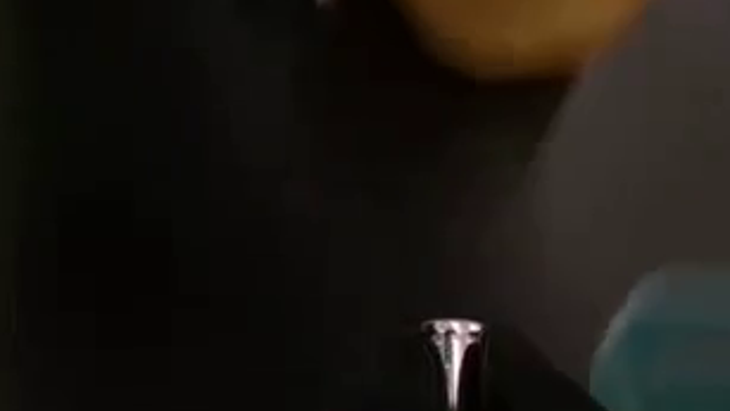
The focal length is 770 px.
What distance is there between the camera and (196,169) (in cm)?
22.9

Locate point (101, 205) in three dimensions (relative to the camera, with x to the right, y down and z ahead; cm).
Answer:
(-7.2, 0.0, 21.1)

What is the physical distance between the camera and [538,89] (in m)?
0.310

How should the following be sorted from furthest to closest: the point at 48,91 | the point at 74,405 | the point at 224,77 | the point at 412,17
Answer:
the point at 412,17 > the point at 224,77 > the point at 48,91 > the point at 74,405

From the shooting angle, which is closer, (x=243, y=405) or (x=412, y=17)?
(x=243, y=405)

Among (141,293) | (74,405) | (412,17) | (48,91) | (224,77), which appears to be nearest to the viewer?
(74,405)

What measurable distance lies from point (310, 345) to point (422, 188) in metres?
0.073

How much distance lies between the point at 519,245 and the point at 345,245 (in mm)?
61

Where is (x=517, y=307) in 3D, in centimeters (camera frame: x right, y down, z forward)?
(4.7, 3.1, 23.7)

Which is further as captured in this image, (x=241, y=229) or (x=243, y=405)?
(x=241, y=229)

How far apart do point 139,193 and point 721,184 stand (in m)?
0.228

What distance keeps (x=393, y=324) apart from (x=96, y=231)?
85 millimetres

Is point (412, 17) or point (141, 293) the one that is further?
point (412, 17)

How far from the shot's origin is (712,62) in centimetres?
36.9

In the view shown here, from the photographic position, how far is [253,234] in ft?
0.727

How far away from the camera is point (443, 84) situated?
29.2 centimetres

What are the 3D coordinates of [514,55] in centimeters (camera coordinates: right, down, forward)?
(5.6, -5.6, 29.4)

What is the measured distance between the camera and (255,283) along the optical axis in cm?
21.2

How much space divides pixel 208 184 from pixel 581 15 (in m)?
0.148

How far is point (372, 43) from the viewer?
29.1cm

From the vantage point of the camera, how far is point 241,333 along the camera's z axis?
20.1cm

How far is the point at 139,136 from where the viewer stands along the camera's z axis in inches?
9.03

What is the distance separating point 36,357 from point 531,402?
5.47 inches
